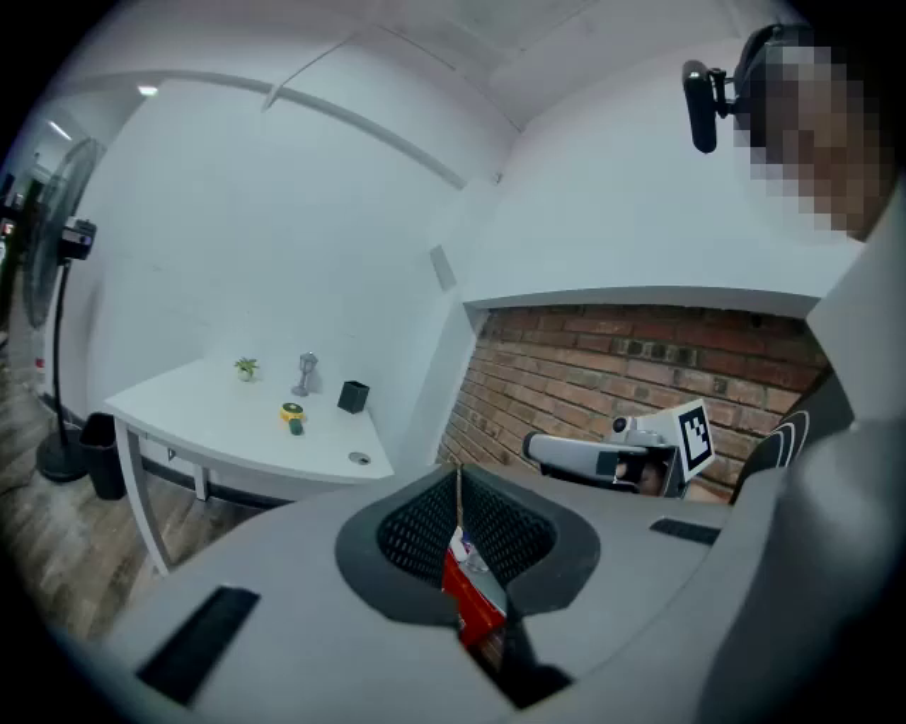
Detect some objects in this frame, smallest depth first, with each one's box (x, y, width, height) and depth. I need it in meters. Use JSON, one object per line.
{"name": "yellow tape measure", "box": [280, 403, 26, 20], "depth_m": 0.559}
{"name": "black pen holder", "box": [338, 380, 31, 34], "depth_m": 0.846}

